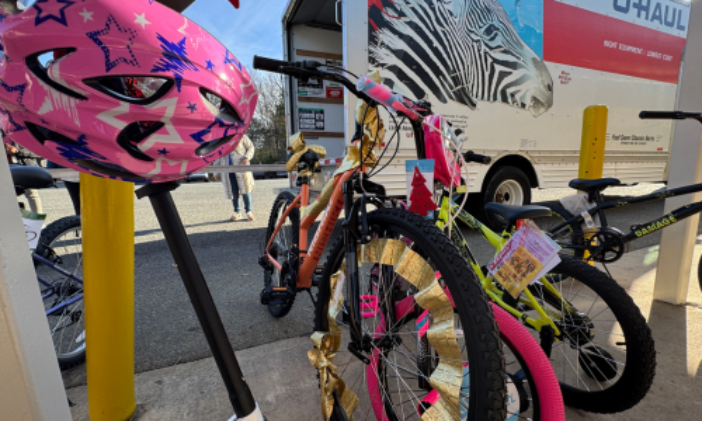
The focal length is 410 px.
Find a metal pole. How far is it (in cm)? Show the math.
Location: (593, 146)
Edges: (590, 263), (595, 105)
Span in pixels = sqrt((595 - 590)^2 + (263 - 105)^2) = 158 px
True span: about 88.6 cm
Distance = focal length * true span / span in pixels = 410 * 88.6 / 158 = 229.9 cm
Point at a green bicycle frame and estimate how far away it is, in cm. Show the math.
Location: (489, 278)
Edges: (441, 199), (559, 337)
Span in pixels = sqrt((559 - 441)^2 + (337 - 199)^2) = 182 px
True span: about 60.8 cm
Distance = focal length * true span / span in pixels = 410 * 60.8 / 182 = 137.0 cm
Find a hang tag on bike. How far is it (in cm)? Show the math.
Location: (524, 258)
Edges: (500, 284), (546, 236)
Span in pixels = sqrt((546 - 500)^2 + (284 - 236)^2) = 66 px
True span: about 18.9 cm
Distance = focal length * true span / span in pixels = 410 * 18.9 / 66 = 117.4 cm
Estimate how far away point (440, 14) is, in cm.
307.9
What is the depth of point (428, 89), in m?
3.109
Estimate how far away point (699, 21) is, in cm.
188.2
